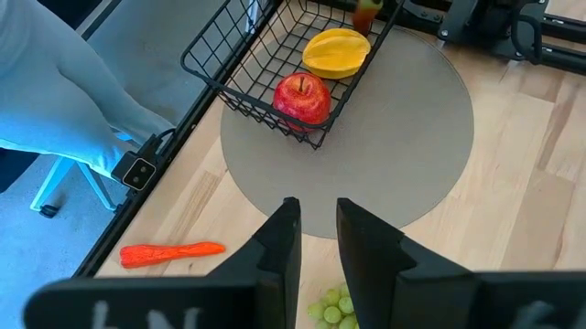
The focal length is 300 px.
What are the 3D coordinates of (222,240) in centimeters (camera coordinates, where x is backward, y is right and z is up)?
(-41.4, -10.0, -10.8)

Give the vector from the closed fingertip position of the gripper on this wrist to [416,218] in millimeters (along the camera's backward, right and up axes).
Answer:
(-276, 151, -53)

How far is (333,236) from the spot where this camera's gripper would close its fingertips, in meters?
0.298

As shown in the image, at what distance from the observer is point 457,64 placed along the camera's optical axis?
45.7cm

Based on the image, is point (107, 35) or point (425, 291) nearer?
point (425, 291)

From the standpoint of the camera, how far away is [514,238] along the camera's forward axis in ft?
1.178

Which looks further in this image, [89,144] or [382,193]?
[89,144]

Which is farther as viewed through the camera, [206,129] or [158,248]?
[206,129]

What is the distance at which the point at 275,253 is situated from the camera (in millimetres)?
64

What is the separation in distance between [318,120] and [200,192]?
0.678 feet

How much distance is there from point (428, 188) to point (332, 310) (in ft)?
0.665

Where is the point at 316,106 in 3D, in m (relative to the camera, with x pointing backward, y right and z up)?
(-0.396, 0.031, 0.078)

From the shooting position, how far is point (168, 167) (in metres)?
0.470

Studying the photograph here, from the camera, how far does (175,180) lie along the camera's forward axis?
0.460m

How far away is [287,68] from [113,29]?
1756mm

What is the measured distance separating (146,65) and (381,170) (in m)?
1.587

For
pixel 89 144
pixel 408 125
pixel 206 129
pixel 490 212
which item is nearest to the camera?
pixel 490 212

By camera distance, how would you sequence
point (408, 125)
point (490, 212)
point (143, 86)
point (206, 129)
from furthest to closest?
1. point (143, 86)
2. point (206, 129)
3. point (408, 125)
4. point (490, 212)

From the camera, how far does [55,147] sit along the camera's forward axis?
702 mm

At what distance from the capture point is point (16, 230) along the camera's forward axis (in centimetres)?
125.6

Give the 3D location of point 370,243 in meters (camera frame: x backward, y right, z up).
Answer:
(-0.073, 0.019, -0.020)

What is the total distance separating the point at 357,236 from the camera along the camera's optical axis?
8.2cm

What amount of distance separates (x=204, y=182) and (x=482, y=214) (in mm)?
389

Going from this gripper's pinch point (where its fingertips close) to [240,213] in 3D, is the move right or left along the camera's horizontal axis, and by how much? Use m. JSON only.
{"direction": "left", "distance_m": 0.087}

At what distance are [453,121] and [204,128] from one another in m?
0.385

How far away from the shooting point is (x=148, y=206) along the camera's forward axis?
0.450m

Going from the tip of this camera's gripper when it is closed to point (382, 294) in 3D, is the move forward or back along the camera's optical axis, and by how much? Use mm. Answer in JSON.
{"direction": "back", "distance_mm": 42}
